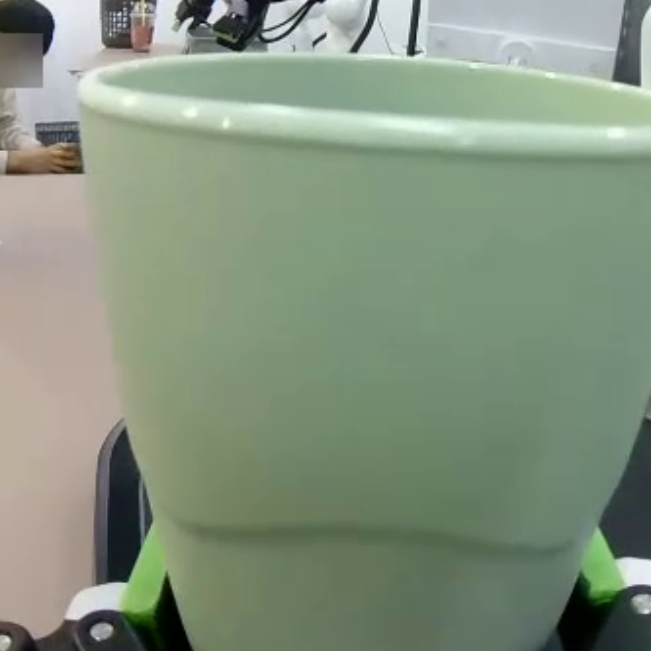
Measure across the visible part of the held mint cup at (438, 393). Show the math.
Real size ≈ 6.1 cm
Edges: (122, 393), (650, 393)
Size in pixels = 650 - 122 = 528 px
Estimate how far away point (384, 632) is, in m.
0.080
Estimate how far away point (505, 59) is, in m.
2.170
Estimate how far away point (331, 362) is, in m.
0.062
